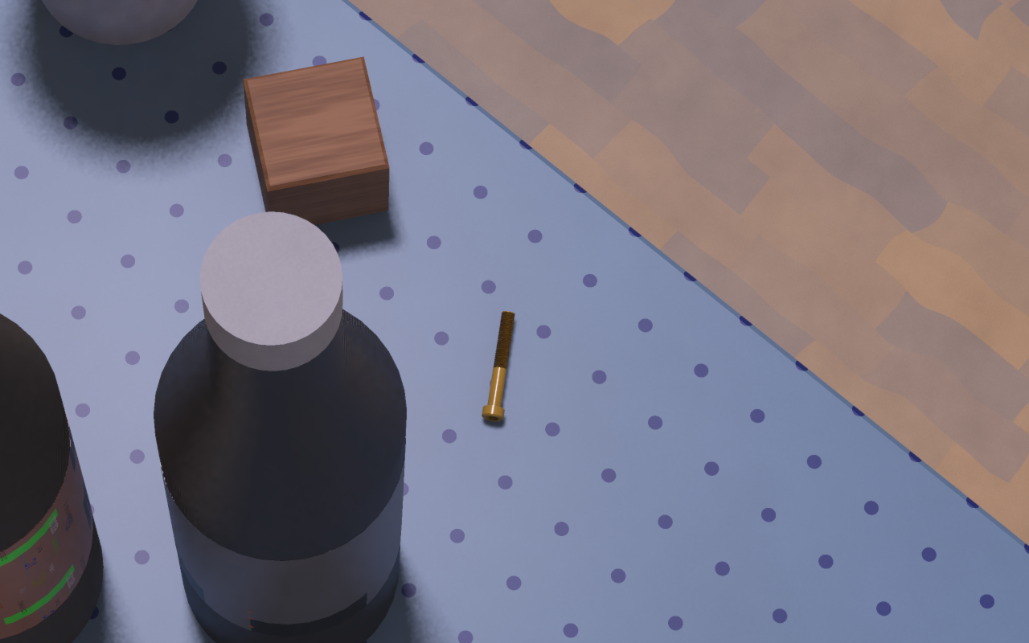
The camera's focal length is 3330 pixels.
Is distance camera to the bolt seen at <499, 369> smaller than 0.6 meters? no
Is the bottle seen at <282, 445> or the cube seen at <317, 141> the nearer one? the bottle
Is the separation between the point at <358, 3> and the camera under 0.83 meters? no
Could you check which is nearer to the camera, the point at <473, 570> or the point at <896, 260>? the point at <473, 570>
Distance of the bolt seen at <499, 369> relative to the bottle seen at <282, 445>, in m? about 0.190 meters
